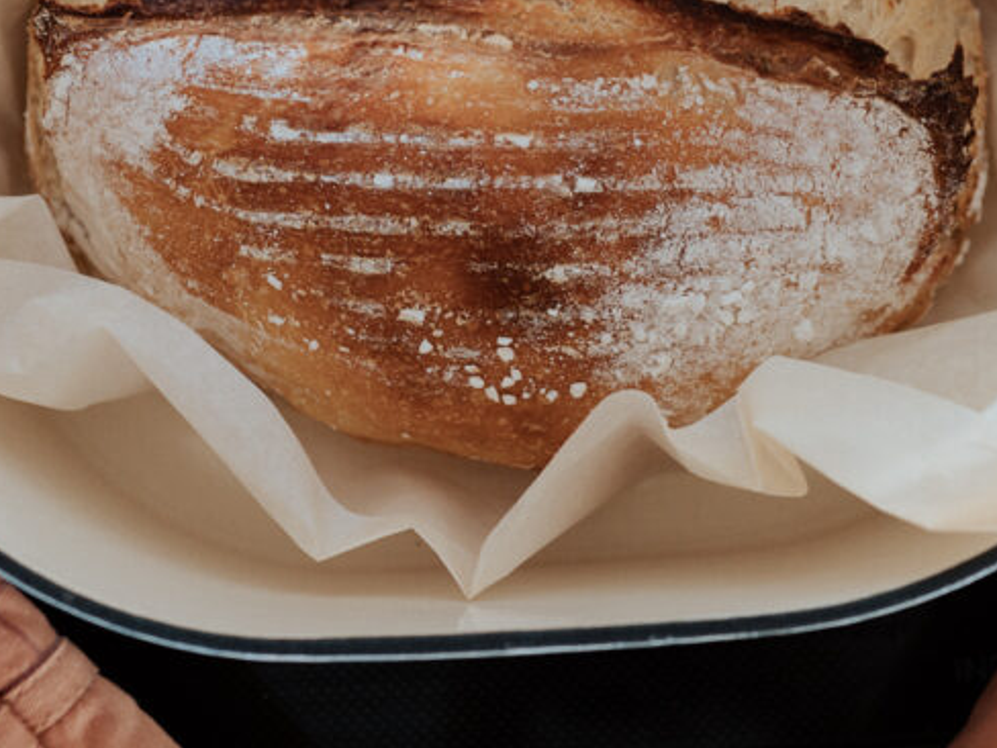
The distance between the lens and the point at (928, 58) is 42.2 centimeters.
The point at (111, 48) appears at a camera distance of 41.0 centimeters.
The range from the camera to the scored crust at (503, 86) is 39.5 centimeters.
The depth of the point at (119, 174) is 41.0 centimeters.
